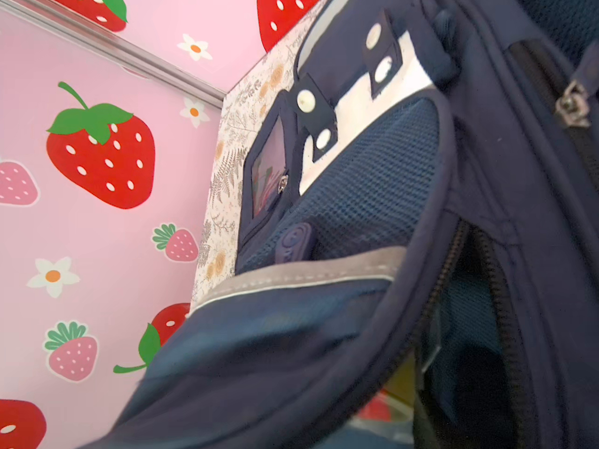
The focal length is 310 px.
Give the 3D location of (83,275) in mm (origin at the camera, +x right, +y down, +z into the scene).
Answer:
(-373, 85, 604)

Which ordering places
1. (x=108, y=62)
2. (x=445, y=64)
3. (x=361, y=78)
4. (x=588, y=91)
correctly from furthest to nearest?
(x=108, y=62) → (x=361, y=78) → (x=445, y=64) → (x=588, y=91)

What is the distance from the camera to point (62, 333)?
22.77 inches

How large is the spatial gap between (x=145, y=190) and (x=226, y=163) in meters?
0.177

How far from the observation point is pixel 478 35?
5.27 inches

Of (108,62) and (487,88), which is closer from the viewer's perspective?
(487,88)

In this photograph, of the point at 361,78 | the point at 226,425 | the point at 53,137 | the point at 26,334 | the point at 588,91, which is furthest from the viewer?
the point at 53,137

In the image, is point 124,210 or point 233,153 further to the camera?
point 124,210

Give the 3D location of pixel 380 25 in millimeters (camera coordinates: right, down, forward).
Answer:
(52, -118, 196)

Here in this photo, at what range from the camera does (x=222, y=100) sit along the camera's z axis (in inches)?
30.39

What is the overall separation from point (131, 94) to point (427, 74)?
27.13 inches

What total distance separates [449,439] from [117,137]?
2.405 ft

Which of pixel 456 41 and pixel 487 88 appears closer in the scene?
pixel 487 88

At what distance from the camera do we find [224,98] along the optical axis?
77.2 cm

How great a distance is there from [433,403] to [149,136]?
732 mm

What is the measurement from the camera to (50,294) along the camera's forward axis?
576 mm

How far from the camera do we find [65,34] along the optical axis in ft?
2.055

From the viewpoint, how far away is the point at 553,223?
0.277 feet

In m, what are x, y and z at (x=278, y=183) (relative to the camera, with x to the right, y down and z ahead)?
(-0.017, -0.034, 0.283)

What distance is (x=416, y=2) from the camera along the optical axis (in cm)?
17.1

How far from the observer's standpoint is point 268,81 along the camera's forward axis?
54.7cm

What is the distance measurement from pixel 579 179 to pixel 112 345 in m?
0.709

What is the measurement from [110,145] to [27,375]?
0.384 m
